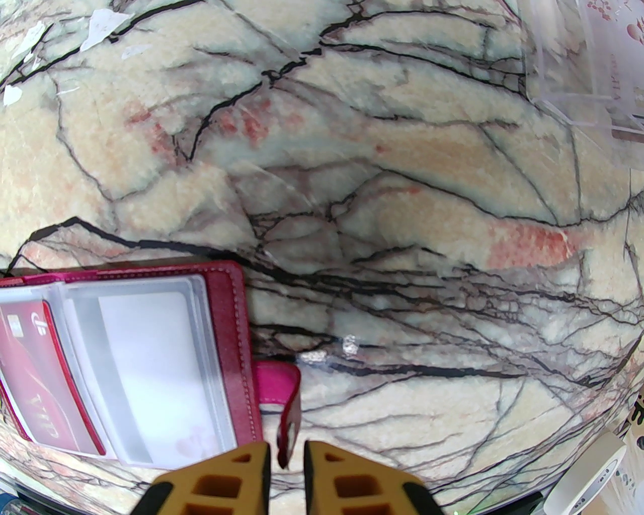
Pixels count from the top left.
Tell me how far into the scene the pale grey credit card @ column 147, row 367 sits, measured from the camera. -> 0.118 m
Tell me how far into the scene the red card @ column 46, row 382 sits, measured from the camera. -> 0.119 m
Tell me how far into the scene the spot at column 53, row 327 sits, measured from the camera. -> 0.112 m
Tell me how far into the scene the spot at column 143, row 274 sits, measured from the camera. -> 0.116 m
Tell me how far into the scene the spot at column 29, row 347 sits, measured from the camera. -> 0.114 m
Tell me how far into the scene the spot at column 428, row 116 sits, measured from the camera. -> 0.113 m
